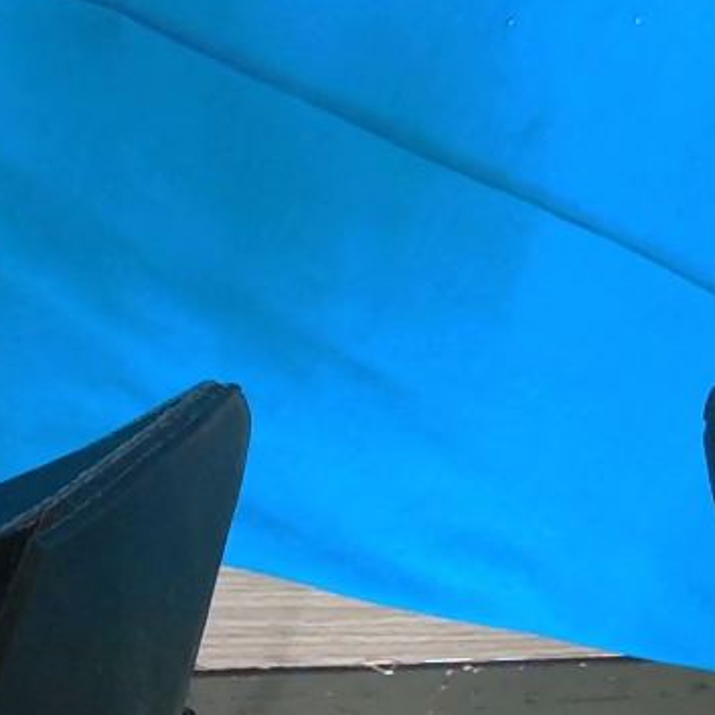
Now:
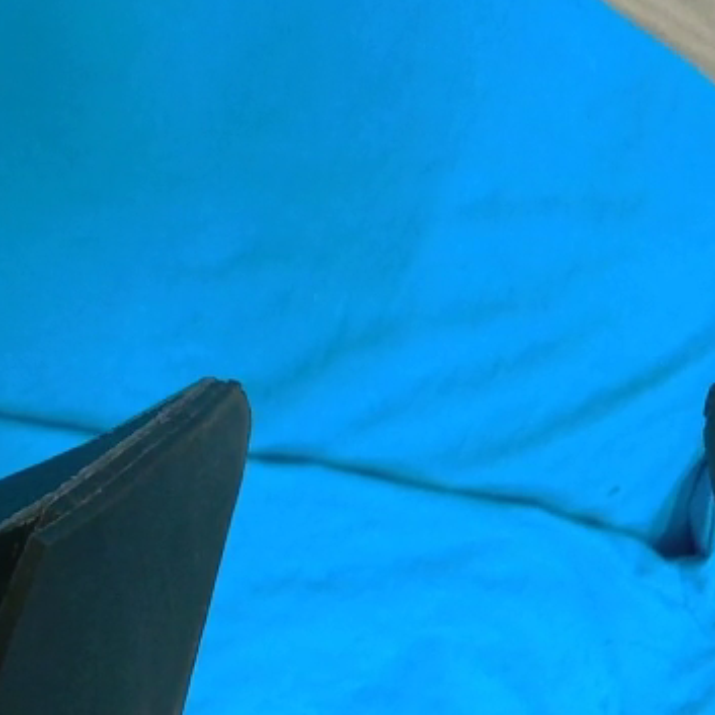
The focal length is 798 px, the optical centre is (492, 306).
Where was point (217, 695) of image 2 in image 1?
[471, 555]
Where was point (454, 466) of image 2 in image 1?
[710, 306]
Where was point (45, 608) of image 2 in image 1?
on the gripper
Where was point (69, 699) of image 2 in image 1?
on the gripper
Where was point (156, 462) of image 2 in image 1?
on the gripper
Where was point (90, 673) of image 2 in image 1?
on the gripper
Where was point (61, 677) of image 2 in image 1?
on the gripper
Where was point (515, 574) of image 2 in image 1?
out of view
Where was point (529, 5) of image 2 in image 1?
out of view
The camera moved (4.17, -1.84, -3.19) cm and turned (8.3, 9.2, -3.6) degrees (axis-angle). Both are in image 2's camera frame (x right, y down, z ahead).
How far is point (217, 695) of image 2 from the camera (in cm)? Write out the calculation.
In image 1: (471, 555)
Lens distortion: small
With the camera's turn undone = (471, 555) rotated by (-8.3, -9.2, 3.6) degrees = (315, 689)
Disparity in x = 315 - 217 = 98 px
Pixels from centre = 315 - 492 = -177 px
Depth = (focal length * move right - pixels from centre * move ahead) / disparity = (798 * 4.17 - (-177) * (-3.19)) / 98 = (3327.66 - 564.63) / 98 = 2763.03 / 98 = 28.2 cm
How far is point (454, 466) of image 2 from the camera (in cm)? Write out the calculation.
In image 1: (710, 306)
Lens distortion: small
With the camera's turn undone = (710, 306) rotated by (-8.3, -9.2, 3.6) degrees = (575, 430)
Disparity in x = 575 - 454 = 121 px
Pixels from centre = 575 - 492 = 83 px
Depth = (focal length * move right - pixels from centre * move ahead) / disparity = (798 * 4.17 - 83 * (-3.19)) / 121 = (3327.66 - (-264.77)) / 121 = 3592.43 / 121 = 29.7 cm
